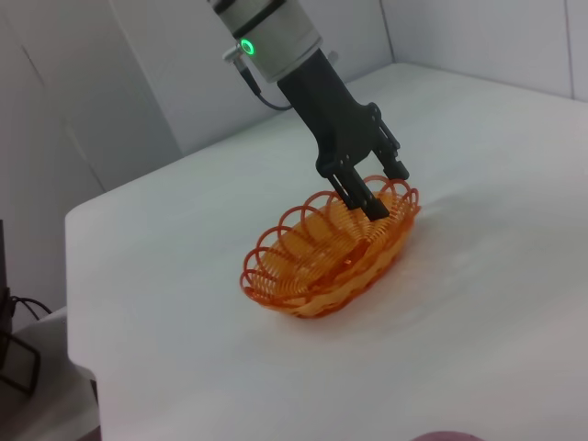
Q: What depth does the camera see pixel (407, 297) at?
A: ~43 cm.
Q: is pixel (150, 344) closer than 30 cm to the camera
(yes/no)
A: No.
Q: what is distance of pixel (385, 392) to the camera
A: ~36 cm.
Q: How far away from the viewer does pixel (465, 410) sit?
A: ~33 cm.
